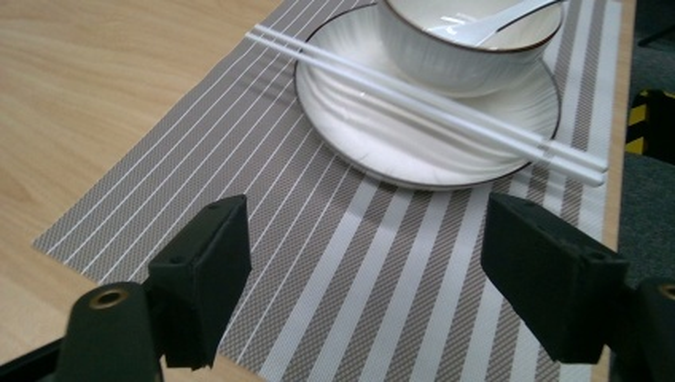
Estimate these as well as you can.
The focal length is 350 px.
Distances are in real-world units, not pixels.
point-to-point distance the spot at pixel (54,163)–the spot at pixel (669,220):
132.1 centimeters
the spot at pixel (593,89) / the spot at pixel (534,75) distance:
7.6 centimeters
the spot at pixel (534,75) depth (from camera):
25.2 centimeters
